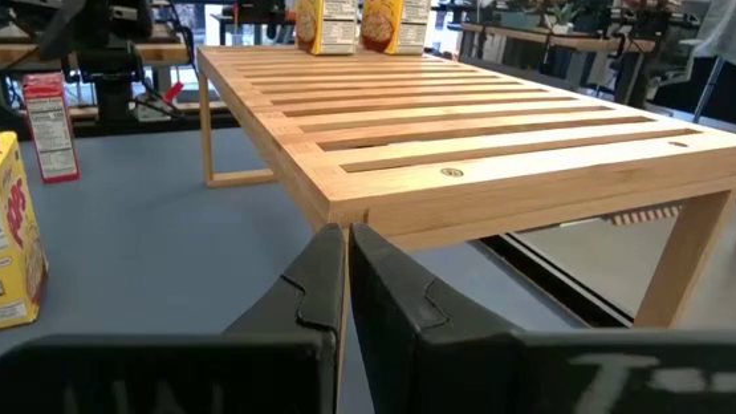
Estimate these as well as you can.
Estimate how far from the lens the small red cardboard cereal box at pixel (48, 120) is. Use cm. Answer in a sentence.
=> The small red cardboard cereal box at pixel (48, 120) has a depth from the camera of 51.0 centimeters.
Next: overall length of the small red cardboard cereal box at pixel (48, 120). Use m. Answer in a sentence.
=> The maximum extent of the small red cardboard cereal box at pixel (48, 120) is roughly 0.132 meters.
